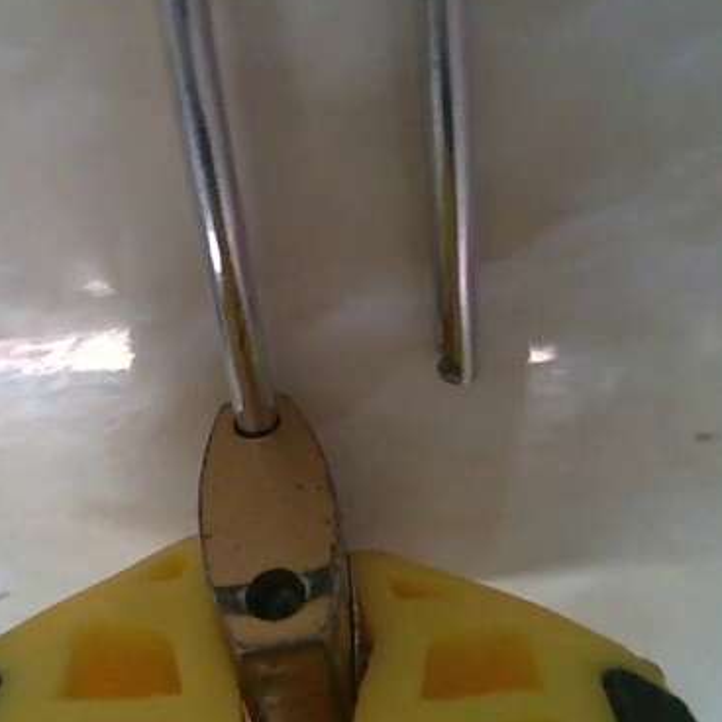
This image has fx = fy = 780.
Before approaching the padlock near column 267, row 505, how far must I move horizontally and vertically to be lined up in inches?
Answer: Adjust 0.1 inches left and 0.8 inches up.
